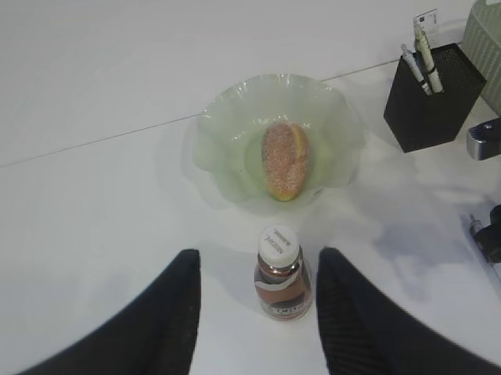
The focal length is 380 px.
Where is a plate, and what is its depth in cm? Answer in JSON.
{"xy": [222, 149], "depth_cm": 53.2}
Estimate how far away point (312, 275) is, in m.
0.448
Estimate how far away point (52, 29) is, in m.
0.761
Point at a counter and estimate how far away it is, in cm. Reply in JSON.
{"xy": [94, 195], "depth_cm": 54.1}
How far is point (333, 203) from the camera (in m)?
0.496
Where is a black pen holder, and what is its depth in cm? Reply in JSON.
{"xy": [431, 98], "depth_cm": 44.3}
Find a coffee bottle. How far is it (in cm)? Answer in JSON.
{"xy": [282, 274], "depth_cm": 31.5}
